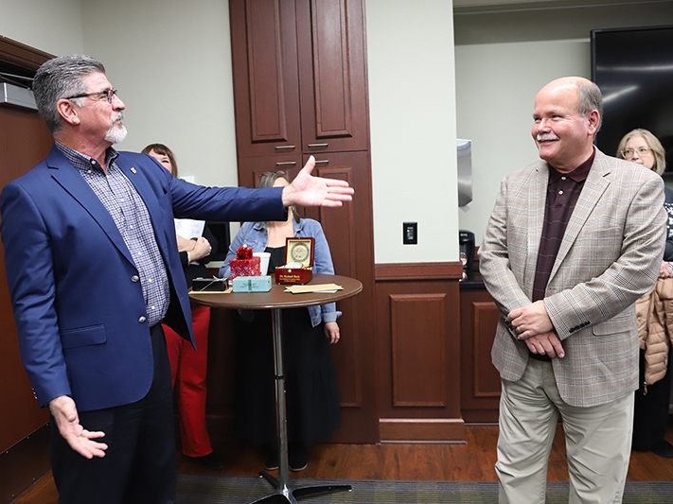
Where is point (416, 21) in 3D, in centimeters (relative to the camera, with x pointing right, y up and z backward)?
(42, 122, -264)

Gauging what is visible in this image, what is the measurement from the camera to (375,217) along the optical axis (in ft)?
9.03

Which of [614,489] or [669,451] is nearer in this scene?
[614,489]

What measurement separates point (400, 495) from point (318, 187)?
5.13 feet

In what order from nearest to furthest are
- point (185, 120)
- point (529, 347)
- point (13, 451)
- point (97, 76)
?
point (97, 76)
point (529, 347)
point (13, 451)
point (185, 120)

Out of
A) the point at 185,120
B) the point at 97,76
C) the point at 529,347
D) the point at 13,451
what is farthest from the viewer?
the point at 185,120

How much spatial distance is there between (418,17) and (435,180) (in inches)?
33.8

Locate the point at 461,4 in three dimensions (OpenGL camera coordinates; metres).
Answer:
(0.76, 1.50, -3.04)

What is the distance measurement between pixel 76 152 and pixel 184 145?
1.56 meters

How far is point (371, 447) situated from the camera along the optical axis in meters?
2.77

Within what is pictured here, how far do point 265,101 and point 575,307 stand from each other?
1.94 meters

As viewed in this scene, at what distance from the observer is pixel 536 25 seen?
320cm

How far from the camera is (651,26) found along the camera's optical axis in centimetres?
303

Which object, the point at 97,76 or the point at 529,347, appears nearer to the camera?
the point at 97,76

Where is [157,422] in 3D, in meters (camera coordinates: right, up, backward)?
(-0.54, -0.51, -1.50)

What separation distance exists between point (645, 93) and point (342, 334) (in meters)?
2.32

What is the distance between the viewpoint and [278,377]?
2.15 m

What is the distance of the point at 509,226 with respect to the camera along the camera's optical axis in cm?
174

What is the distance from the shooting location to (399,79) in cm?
268

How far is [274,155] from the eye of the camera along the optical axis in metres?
2.78

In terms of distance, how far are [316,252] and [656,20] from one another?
264 cm

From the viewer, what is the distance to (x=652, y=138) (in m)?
2.50

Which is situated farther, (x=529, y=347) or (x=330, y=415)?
(x=330, y=415)
